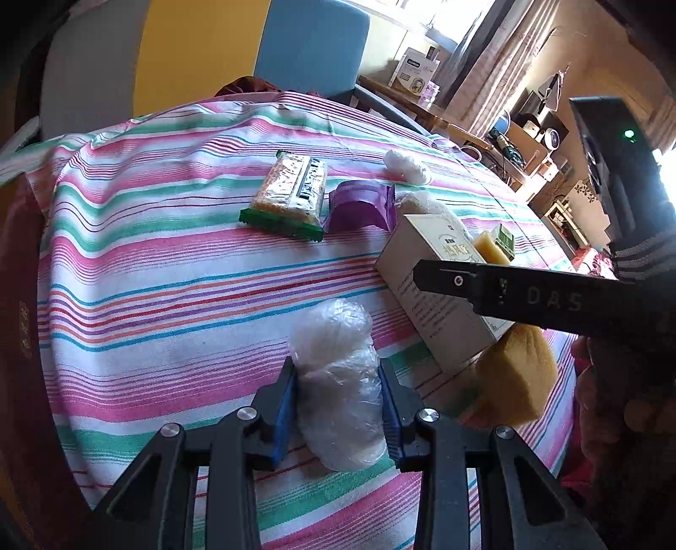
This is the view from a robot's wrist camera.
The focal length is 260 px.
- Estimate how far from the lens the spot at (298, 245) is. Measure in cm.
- Roughly 17.8 centimetres from the viewpoint.
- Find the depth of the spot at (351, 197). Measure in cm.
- Somewhere near 18.4 centimetres.
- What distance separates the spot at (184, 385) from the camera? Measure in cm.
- 10.2 centimetres.
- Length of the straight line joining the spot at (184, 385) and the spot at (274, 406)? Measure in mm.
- About 55 millimetres, straight-line.
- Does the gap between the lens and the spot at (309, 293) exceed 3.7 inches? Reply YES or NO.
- YES
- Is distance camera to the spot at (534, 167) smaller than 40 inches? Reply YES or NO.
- NO
